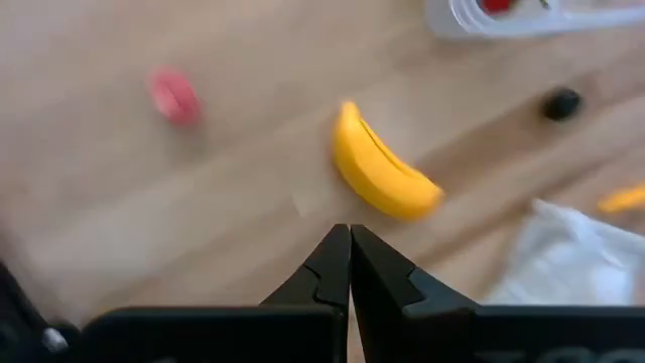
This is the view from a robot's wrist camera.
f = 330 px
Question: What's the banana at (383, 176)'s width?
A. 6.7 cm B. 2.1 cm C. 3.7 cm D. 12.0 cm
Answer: C

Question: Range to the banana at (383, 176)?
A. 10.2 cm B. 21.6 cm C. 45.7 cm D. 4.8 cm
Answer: B

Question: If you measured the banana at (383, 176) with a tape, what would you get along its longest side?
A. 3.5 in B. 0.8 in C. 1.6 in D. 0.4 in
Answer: A

